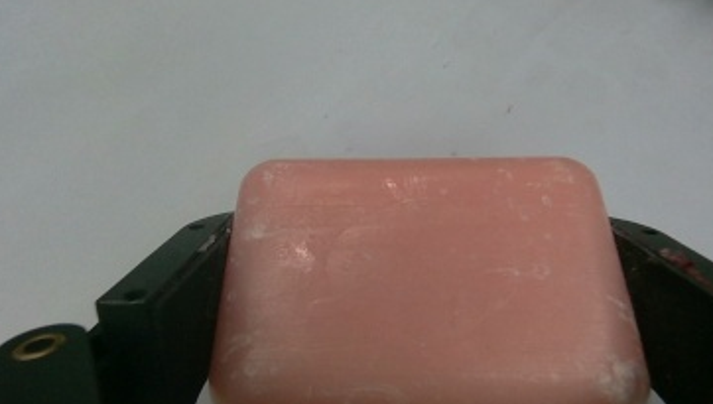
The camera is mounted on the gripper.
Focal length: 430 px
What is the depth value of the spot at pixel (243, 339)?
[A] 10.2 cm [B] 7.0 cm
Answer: [B] 7.0 cm
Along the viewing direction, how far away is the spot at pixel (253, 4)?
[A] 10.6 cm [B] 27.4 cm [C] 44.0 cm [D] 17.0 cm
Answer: [D] 17.0 cm
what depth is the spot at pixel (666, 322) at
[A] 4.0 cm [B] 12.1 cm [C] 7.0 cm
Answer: [C] 7.0 cm
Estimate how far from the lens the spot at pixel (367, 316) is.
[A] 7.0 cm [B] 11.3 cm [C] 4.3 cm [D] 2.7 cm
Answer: [A] 7.0 cm
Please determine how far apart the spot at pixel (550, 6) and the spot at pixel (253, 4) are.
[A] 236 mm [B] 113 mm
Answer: [B] 113 mm
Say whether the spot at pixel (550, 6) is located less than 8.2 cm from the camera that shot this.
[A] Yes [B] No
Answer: [B] No
